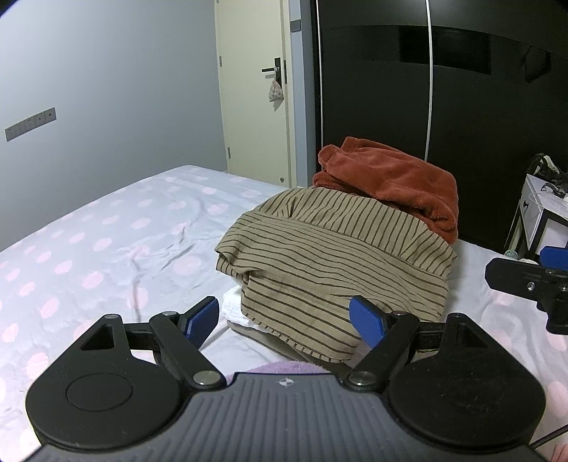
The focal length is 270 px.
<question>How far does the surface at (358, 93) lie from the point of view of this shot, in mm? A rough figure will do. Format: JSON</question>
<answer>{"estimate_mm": 1296}</answer>
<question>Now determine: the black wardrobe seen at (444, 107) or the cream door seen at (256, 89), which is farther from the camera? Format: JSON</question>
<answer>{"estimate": "cream door"}</answer>
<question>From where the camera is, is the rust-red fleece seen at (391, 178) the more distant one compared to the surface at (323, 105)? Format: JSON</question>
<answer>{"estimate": false}</answer>
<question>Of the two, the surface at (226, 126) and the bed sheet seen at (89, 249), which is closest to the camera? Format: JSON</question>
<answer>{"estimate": "bed sheet seen at (89, 249)"}</answer>
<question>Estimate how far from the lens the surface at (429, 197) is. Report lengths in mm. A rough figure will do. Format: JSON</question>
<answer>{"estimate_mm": 380}</answer>
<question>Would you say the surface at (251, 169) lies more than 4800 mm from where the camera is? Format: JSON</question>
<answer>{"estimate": false}</answer>
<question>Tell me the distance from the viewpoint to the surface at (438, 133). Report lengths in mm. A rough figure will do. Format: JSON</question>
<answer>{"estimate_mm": 1103}</answer>
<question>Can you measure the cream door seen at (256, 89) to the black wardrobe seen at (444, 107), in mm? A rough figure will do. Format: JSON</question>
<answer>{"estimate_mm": 1299}</answer>
